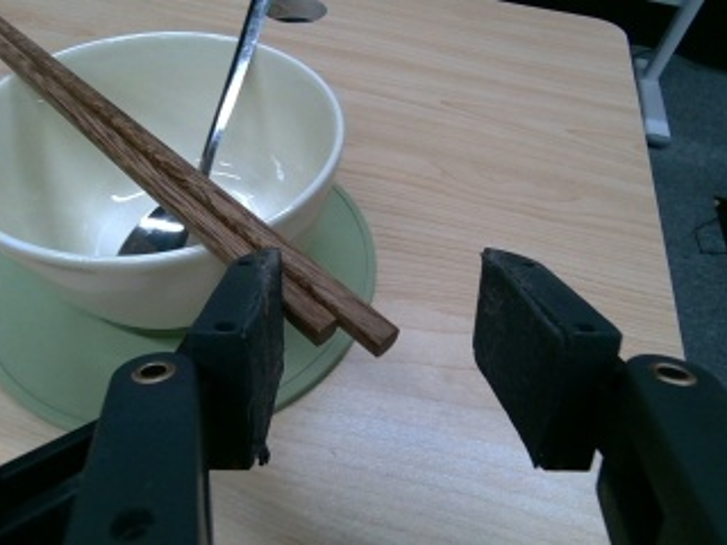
### If I'm looking through this camera, how far away is the spot at <30, 473>?
(A) 0.247 m (B) 0.122 m (C) 0.060 m (D) 0.500 m
(C) 0.060 m

### Determine whether the spot at <466, 380> or the spot at <664, 157> is closer to the camera.
(A) the spot at <664, 157> (B) the spot at <466, 380>
(B) the spot at <466, 380>

### Report the depth value at the spot at <564, 196>.
(A) 0.077 m (B) 0.141 m (C) 0.257 m (D) 0.468 m
(C) 0.257 m

### camera to the spot at <657, 169> distance pls
(A) 2.571 m (B) 0.734 m (C) 1.373 m
(C) 1.373 m

### Find the distance between the spot at <330, 180> and the camera.
(A) 0.148 m (B) 0.288 m (C) 0.561 m (D) 0.076 m
(A) 0.148 m

### For this image, determine the depth of the spot at <246, 523>.
(A) 0.068 m (B) 0.146 m (C) 0.031 m
(B) 0.146 m

